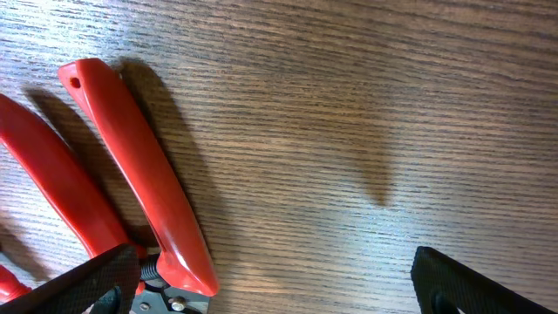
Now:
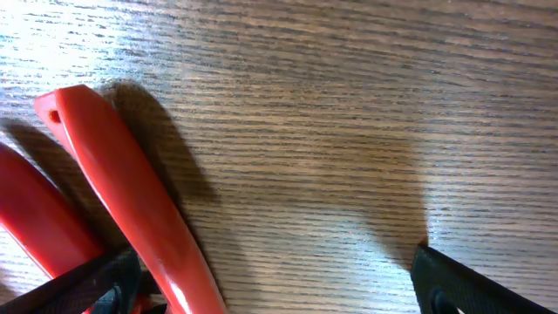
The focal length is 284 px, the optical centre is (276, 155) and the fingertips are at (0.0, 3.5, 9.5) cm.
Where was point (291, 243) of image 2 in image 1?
[265, 210]
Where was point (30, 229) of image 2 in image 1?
[52, 179]
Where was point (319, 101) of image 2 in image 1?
[288, 90]
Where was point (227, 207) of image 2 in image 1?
[212, 176]
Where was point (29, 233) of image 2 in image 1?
[50, 182]
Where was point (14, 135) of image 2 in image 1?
[33, 98]
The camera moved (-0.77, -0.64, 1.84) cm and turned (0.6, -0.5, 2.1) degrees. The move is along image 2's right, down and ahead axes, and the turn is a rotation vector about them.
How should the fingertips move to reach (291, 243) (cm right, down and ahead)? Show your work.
Same point in image 1: (265, 210)
Lens distortion: small
Without the rotation = (265, 210) rotated by (-0.6, 0.5, -2.1) degrees = (270, 213)
Disparity in y = 213 - 243 = -30 px
Pixels from centre = 213 - 155 = 58 px
Depth = (focal length * move down - pixels from centre * move ahead) / disparity = (284 * (-0.64) - 58 * 1.84) / (-30) = (-181.76 - 106.72) / (-30) = -288.48 / (-30) = 9.6 cm
Right of the camera = (x - centre x) * depth / focal length = (291 - 276) * 9.6 / 284 = 0.5 cm
Down from the camera = (y - centre y) * depth / focal length = (243 - 155) * 9.6 / 284 = 3.0 cm
Offset = (right, down, depth) - fingertips = (0.5, 3.0, 9.6) - (0.0, 3.5, 9.5) = (0.5, -0.5, 0.1) cm
Between the fingers? yes
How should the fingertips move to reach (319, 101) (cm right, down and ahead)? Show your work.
Same point in image 1: (288, 90)
Lens distortion: small
Without the rotation = (288, 90) rotated by (-0.6, 0.5, -2.1) degrees = (288, 93)
Disparity in x = 288 - 319 = -31 px
Pixels from centre = 288 - 276 = 12 px
Depth = (focal length * move right - pixels from centre * move ahead) / disparity = (284 * (-0.77) - 12 * 1.84) / (-31) = (-218.68 - 22.08) / (-31) = -240.76 / (-31) = 7.8 cm
Right of the camera = (x - centre x) * depth / focal length = (319 - 276) * 7.8 / 284 = 1.2 cm
Down from the camera = (y - centre y) * depth / focal length = (101 - 155) * 7.8 / 284 = -1.5 cm
Offset = (right, down, depth) - fingertips = (1.2, -1.5, 7.8) - (0.0, 3.5, 9.5) = (1.2, -5.0, -1.7) cm
Between the fingers? no
